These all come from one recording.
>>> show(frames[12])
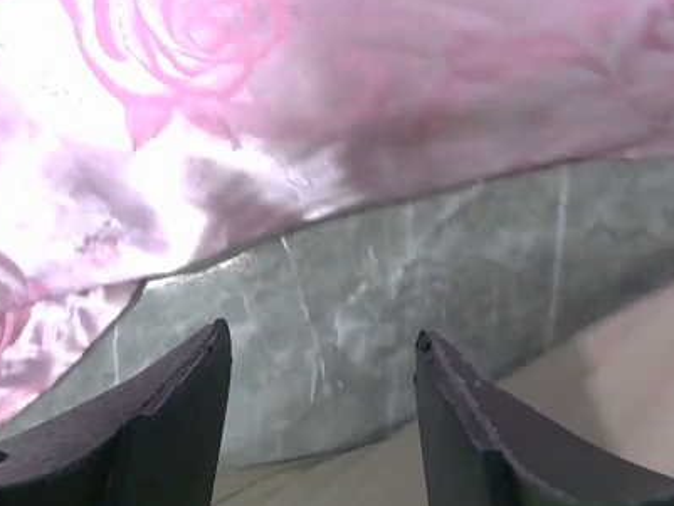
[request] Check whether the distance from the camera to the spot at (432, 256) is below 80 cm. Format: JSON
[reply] {"answer": true}
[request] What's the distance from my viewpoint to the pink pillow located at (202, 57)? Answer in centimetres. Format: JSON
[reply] {"answer_cm": 30.2}
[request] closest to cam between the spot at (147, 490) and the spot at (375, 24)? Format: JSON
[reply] {"answer": "spot at (147, 490)"}
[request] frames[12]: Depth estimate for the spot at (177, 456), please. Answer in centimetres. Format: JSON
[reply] {"answer_cm": 10.7}
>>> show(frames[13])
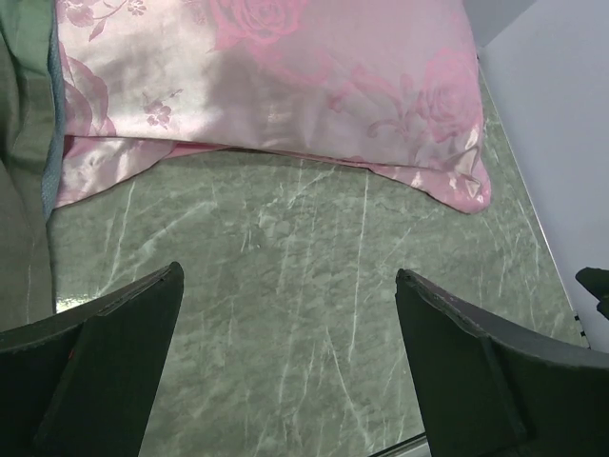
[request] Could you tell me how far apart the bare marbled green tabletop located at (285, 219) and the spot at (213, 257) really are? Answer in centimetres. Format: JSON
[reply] {"answer_cm": 10.5}
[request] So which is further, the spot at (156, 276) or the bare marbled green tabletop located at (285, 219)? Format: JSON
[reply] {"answer": "bare marbled green tabletop located at (285, 219)"}
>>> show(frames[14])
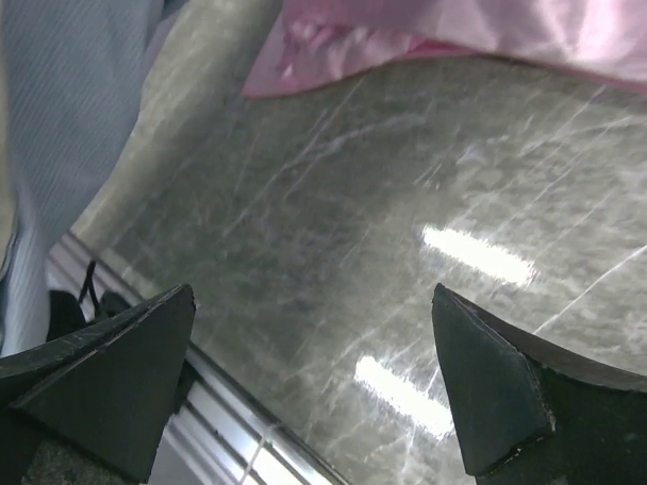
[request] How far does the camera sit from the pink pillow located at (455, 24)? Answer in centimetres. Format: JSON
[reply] {"answer_cm": 33.3}
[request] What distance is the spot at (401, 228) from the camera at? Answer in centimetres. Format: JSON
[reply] {"answer_cm": 37.2}
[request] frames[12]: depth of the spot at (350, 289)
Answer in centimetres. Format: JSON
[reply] {"answer_cm": 44.1}
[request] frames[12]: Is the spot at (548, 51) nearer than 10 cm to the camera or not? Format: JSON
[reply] {"answer": false}
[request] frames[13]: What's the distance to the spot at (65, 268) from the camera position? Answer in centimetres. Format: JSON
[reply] {"answer_cm": 34.3}
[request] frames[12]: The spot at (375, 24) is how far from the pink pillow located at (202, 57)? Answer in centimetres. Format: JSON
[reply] {"answer_cm": 8.2}
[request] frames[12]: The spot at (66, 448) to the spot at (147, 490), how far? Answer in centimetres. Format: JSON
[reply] {"answer_cm": 1.6}
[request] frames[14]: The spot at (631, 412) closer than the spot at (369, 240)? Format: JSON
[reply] {"answer": true}
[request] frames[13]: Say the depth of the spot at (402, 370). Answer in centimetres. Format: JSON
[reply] {"answer_cm": 47.2}
